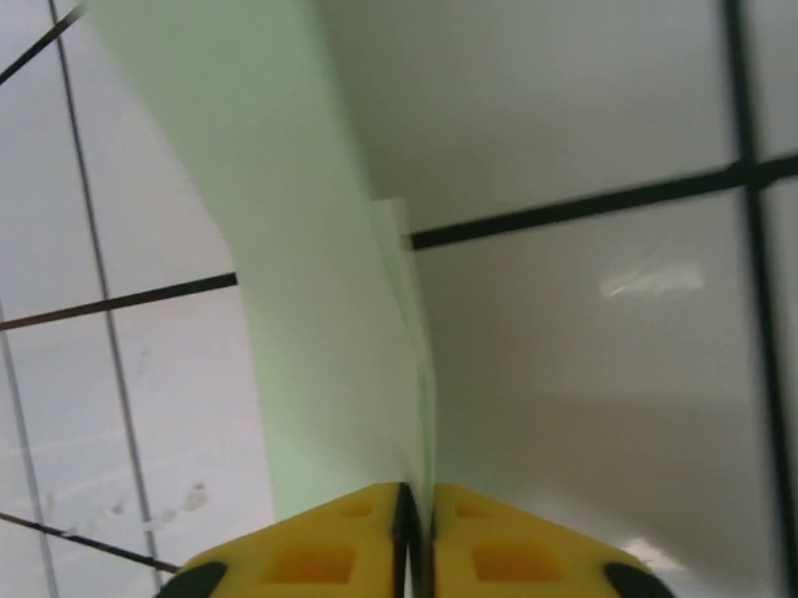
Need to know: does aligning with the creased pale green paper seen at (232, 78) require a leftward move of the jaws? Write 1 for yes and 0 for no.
1
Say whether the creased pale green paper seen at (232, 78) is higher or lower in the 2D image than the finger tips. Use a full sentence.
The creased pale green paper seen at (232, 78) is higher in the 2D image.
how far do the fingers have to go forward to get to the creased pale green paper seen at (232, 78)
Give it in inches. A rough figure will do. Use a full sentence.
Along the tool axis, the creased pale green paper seen at (232, 78) sits beyond the tool tip by 3 inches.
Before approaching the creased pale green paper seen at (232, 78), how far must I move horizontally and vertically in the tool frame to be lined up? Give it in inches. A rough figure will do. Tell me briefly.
Move 2 inches to the left and 3 inches up.
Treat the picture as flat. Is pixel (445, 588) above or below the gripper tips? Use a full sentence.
In the picture, pixel (445, 588) is below the gripper tips.
